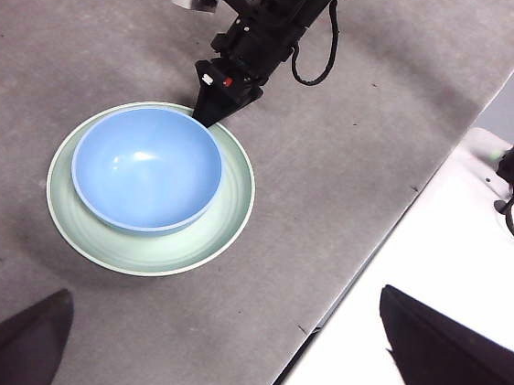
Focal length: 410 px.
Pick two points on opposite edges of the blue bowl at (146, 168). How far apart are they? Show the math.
Actual size ≈ 14.3 cm
Edges: (72, 162), (221, 178)
Apparent size = √((221 − 72)² + (178 − 162)²) = 150 px
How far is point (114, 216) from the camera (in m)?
0.404
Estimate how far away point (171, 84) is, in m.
0.509
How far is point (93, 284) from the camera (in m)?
0.377
